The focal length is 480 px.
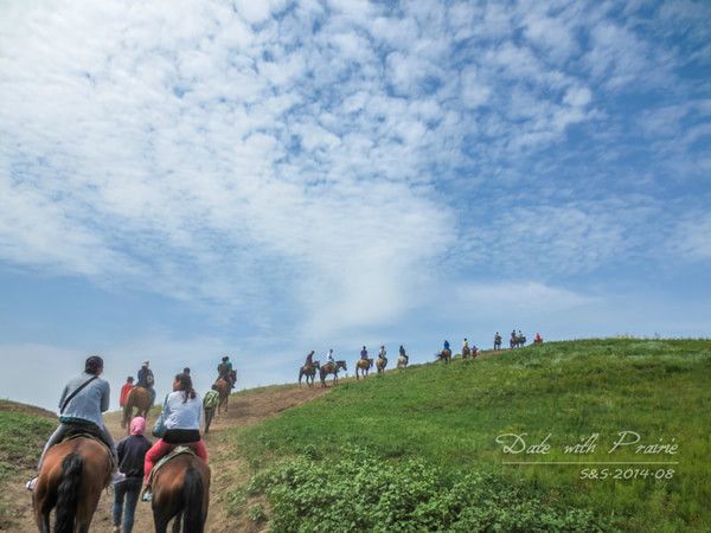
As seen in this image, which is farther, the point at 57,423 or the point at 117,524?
the point at 57,423

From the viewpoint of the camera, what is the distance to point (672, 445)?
13898 millimetres

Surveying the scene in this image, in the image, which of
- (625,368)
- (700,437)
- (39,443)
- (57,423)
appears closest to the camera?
(700,437)

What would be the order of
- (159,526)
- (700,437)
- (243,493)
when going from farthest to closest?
(700,437)
(243,493)
(159,526)

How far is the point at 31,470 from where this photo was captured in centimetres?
1500

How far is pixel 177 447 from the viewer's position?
8844 millimetres

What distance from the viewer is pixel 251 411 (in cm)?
3136

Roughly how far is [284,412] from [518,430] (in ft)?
48.8

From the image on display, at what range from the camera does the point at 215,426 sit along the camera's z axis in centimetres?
2625

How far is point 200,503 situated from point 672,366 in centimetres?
2723

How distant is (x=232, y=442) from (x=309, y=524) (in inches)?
479

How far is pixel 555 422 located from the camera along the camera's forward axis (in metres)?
18.3

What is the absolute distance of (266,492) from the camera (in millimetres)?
11891

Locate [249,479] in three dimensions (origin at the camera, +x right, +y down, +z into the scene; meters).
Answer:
(-3.02, 6.05, 13.61)

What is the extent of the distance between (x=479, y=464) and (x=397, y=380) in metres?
22.1

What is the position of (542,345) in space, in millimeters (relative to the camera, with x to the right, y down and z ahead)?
(15293, 6457, 39188)

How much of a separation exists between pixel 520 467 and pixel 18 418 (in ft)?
65.9

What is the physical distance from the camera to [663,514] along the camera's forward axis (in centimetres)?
984

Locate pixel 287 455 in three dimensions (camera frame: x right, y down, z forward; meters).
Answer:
(-2.18, 6.05, 15.31)

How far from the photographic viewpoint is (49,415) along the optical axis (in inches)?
1099

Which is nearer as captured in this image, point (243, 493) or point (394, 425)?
point (243, 493)

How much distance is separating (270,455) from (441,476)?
6409mm

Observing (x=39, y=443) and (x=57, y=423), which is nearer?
(x=39, y=443)
